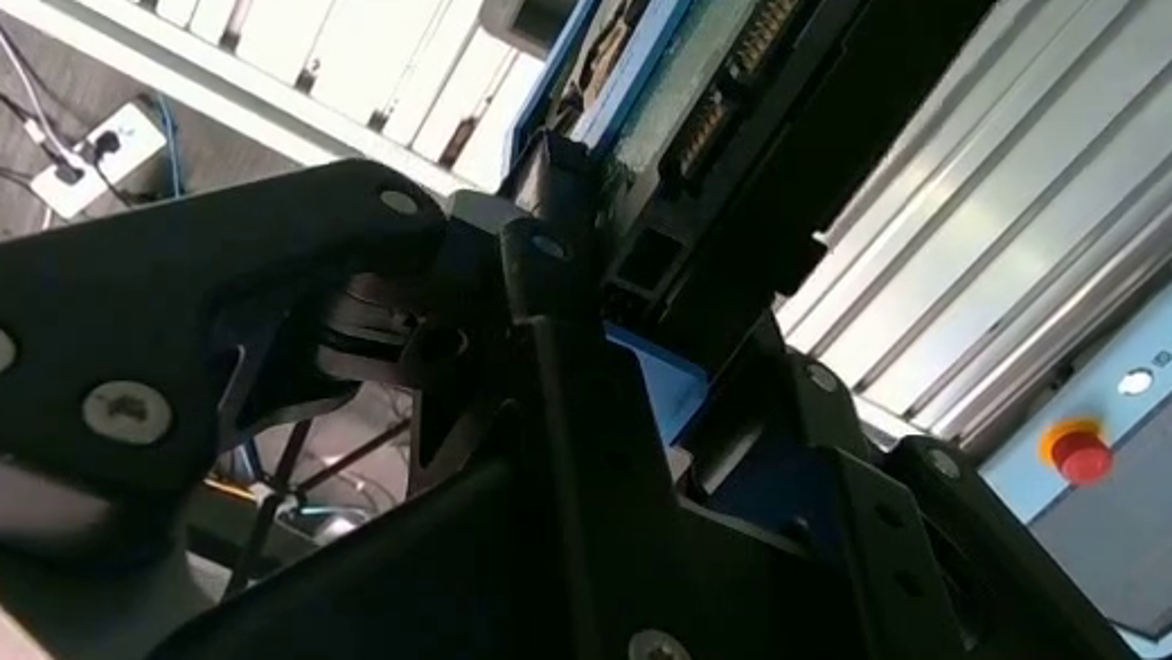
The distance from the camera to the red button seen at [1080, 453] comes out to 49 cm.
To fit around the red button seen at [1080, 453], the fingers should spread 3 cm.
